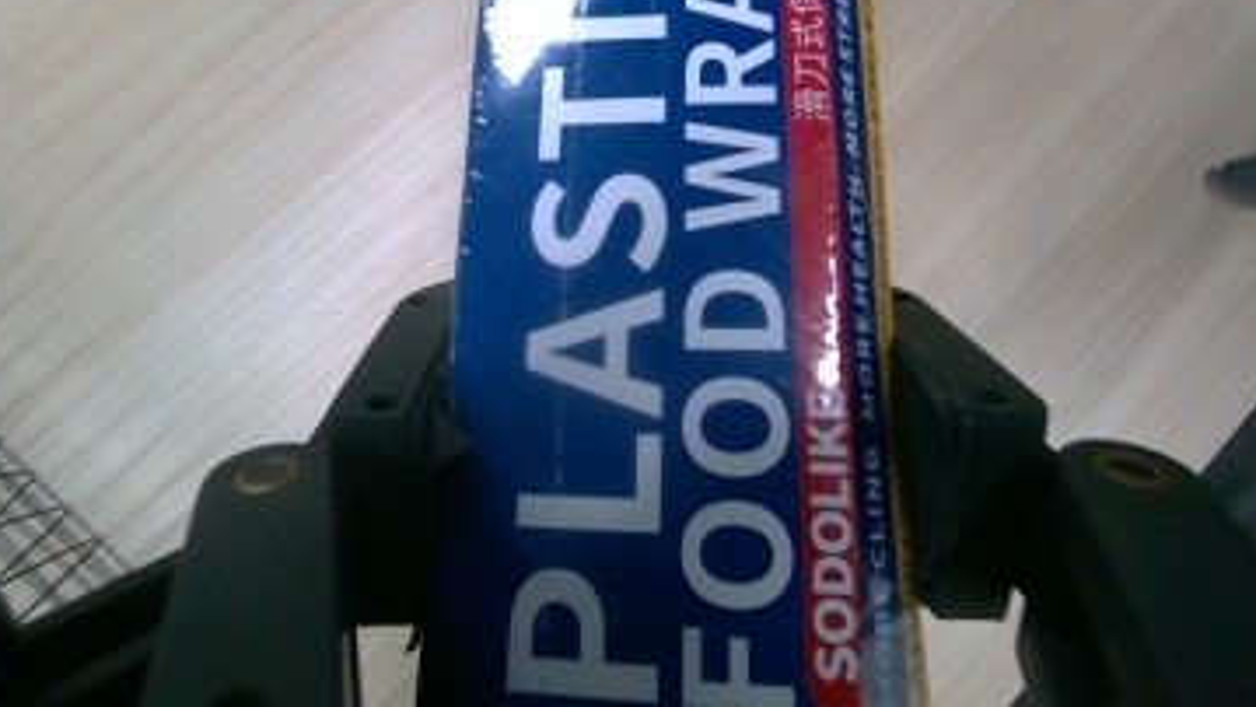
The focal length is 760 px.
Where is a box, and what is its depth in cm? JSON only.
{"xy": [669, 572], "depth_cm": 7.5}
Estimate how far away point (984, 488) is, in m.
0.072
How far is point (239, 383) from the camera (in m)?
0.257
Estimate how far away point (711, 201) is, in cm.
8.6
